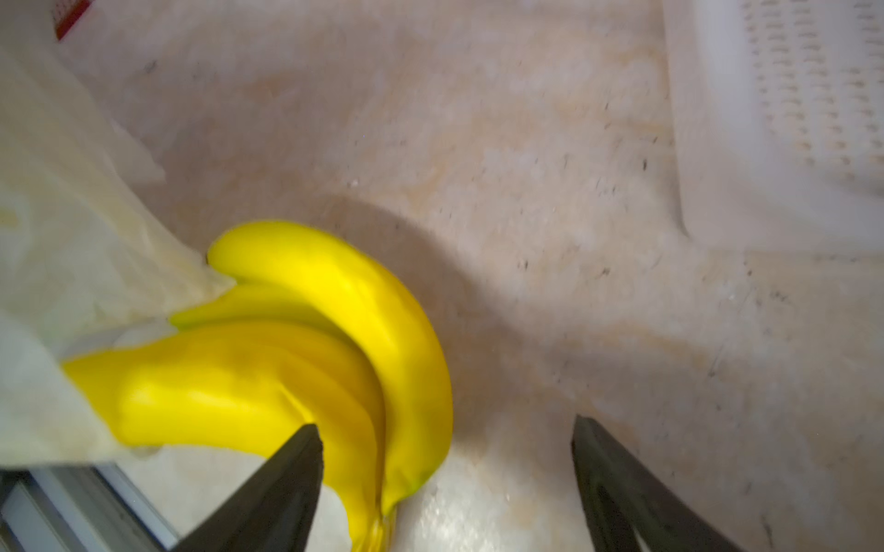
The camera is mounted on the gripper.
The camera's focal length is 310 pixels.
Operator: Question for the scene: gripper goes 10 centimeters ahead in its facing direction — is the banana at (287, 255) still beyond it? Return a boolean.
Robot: False
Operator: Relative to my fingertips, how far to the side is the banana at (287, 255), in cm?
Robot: 8 centimeters to the left.
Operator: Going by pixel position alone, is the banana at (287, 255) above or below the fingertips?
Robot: Above.
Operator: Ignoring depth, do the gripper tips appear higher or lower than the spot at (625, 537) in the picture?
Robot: Higher.
